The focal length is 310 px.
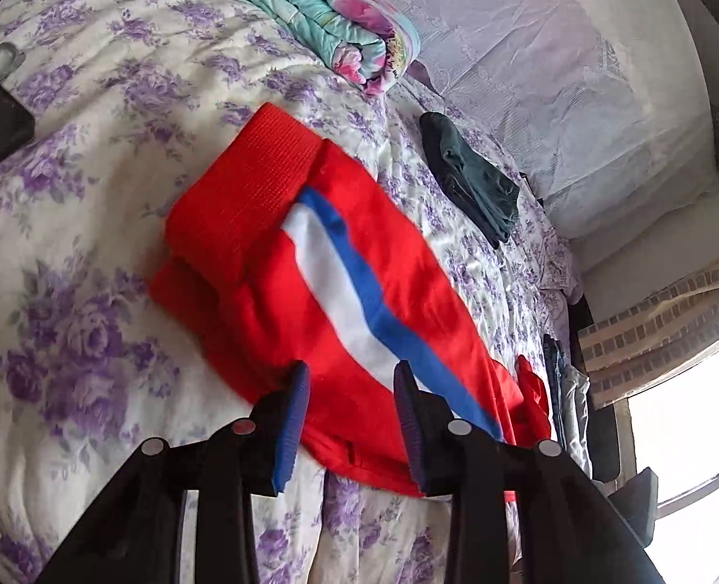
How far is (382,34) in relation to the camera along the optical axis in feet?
1.03

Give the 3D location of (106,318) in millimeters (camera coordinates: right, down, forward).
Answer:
(-92, 9, 83)

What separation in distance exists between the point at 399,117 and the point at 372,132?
0.21 metres

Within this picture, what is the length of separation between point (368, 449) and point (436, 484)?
81 millimetres

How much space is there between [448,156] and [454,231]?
14.3 cm

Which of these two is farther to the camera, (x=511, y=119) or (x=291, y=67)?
(x=511, y=119)

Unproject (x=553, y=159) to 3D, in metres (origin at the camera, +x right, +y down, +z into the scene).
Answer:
(0.579, -0.394, 0.712)

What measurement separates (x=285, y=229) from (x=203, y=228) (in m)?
0.03

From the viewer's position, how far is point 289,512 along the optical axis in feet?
0.35

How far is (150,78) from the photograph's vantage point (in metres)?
0.13

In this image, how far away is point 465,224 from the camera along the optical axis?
500mm

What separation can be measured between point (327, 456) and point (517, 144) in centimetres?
90.9

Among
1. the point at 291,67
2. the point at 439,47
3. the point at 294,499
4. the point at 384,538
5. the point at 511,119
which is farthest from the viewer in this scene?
the point at 511,119

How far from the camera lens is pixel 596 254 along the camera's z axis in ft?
3.10

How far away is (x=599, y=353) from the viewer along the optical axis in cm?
77.3

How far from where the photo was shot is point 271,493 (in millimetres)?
60

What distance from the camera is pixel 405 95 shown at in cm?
59.3

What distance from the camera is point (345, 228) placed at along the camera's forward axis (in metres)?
0.13

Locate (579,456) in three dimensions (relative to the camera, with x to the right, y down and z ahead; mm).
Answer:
(546, 400, 526)

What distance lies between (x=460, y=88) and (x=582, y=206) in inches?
22.22

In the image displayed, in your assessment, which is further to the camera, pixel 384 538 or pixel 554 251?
pixel 554 251

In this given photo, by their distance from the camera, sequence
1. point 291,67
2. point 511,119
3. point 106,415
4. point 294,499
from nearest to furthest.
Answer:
point 106,415
point 294,499
point 291,67
point 511,119

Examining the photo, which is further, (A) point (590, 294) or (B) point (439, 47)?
(A) point (590, 294)
